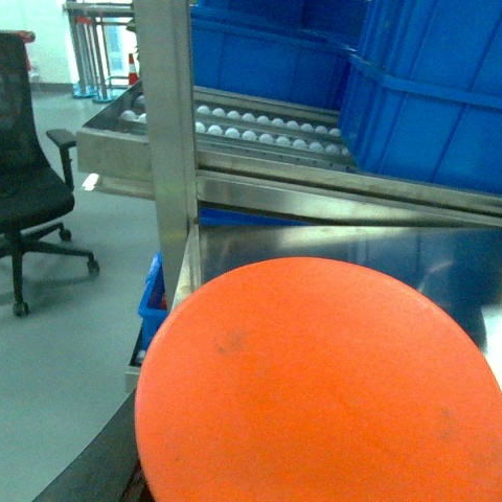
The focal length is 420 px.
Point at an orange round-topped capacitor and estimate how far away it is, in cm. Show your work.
Location: (306, 379)
Opposite edges: (139, 380), (495, 380)
Apparent size = 495 - 139 = 356 px
Physical size ≈ 5.7 cm
Depth = focal length · physical size / apparent size = 420 · 5.7 / 356 = 6.7 cm
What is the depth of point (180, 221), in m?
0.677
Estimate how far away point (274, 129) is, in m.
0.972
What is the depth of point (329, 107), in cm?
112.7
